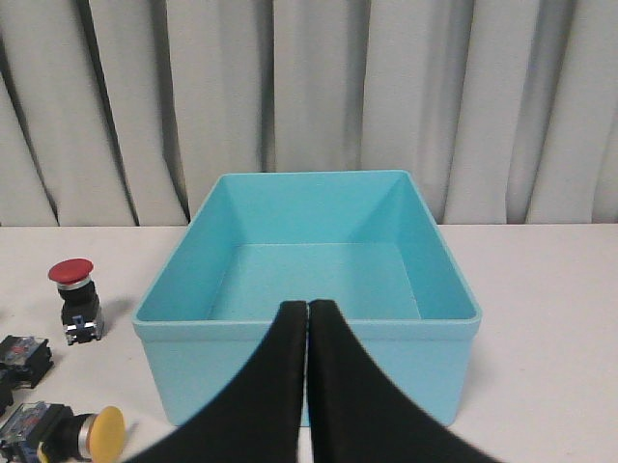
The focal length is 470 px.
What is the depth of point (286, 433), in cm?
6.2
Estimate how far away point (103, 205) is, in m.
0.675
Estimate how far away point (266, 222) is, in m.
0.610
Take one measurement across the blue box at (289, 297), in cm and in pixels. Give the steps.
Actual size ≈ 23.6 cm
Endpoints: (145, 297), (472, 297)
Size in the image = 472 - 145 = 327 px
